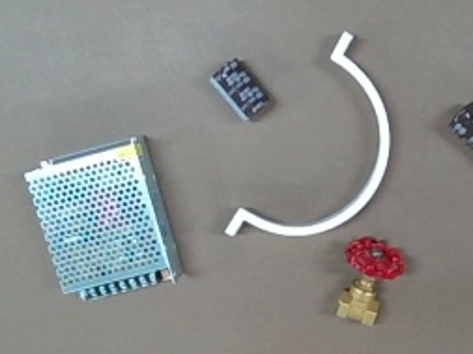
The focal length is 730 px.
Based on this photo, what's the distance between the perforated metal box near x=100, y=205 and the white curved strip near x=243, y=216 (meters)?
approx. 0.122 m
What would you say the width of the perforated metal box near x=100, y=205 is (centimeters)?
approx. 10.5 cm
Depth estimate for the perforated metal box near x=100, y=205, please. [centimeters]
approx. 61.5 cm
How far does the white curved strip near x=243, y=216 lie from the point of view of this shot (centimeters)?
approx. 62.4 cm
